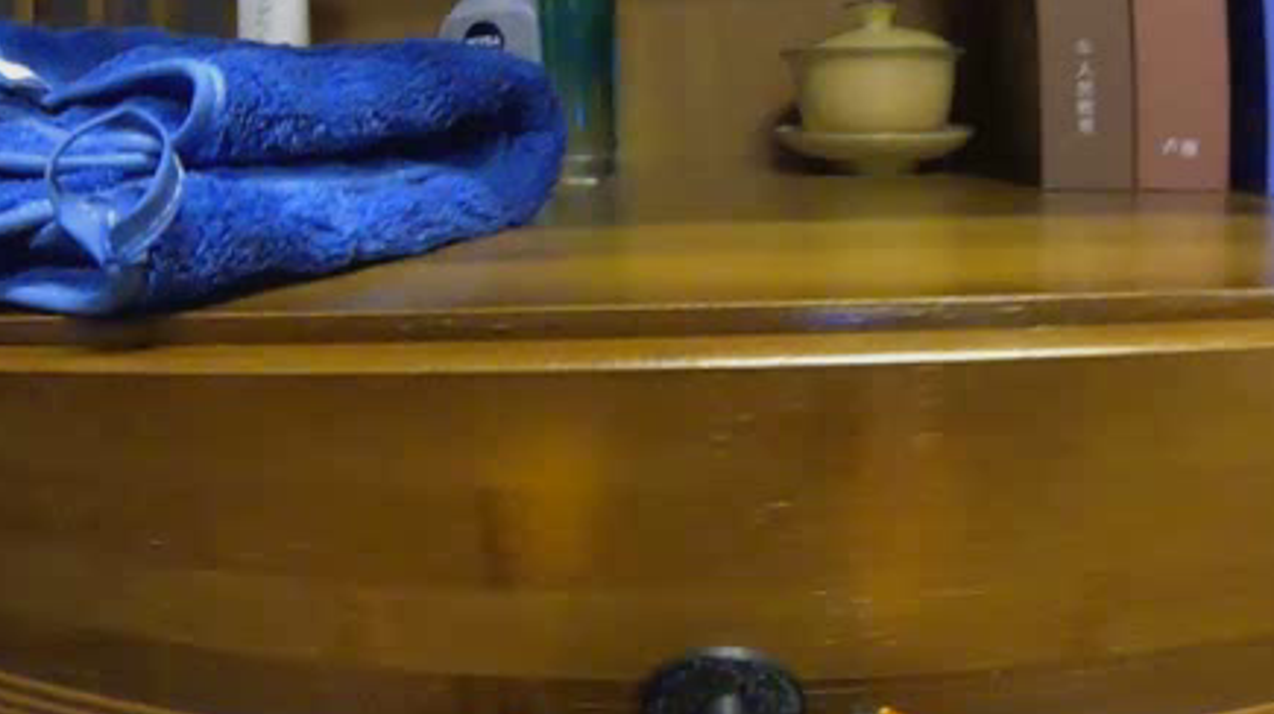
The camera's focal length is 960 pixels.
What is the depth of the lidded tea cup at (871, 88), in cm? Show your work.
True size ≈ 7.1 cm
Edge pixels: (791, 69), (953, 109)
Size in pixels = √((953 − 791)² + (109 − 69)²) = 167 px
Distance = focal length × true size ÷ size in pixels = 960 × 7.1 ÷ 167 = 40.8 cm
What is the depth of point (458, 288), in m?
0.173
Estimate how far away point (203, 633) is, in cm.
15.2
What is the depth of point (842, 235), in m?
0.222
